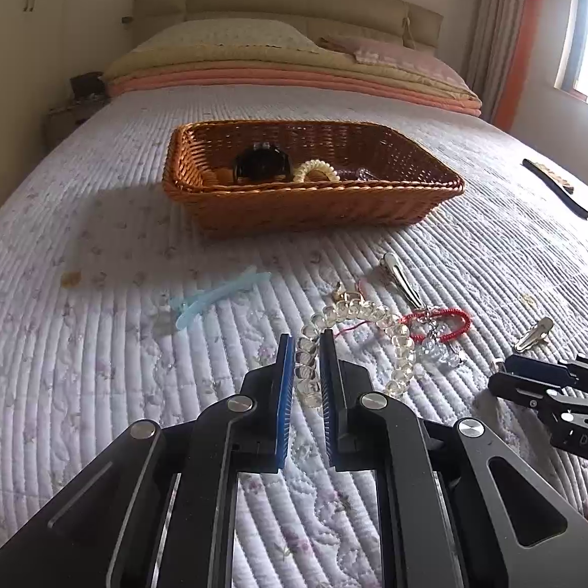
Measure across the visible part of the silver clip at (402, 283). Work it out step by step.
Physical size: about 5.5 cm
Opposite edges: (384, 254), (420, 310)
Size in pixels = sqrt((420 - 384)^2 + (310 - 254)^2) = 67 px
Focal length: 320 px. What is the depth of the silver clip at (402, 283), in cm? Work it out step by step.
Depth = focal length * physical size / size in pixels = 320 * 5.5 / 67 = 26.3 cm
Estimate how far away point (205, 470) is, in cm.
5.4
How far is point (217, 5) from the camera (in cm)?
116.6
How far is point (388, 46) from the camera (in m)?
1.19
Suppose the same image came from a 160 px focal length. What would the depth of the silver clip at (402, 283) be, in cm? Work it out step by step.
Depth = focal length * physical size / size in pixels = 160 * 5.5 / 67 = 13.1 cm
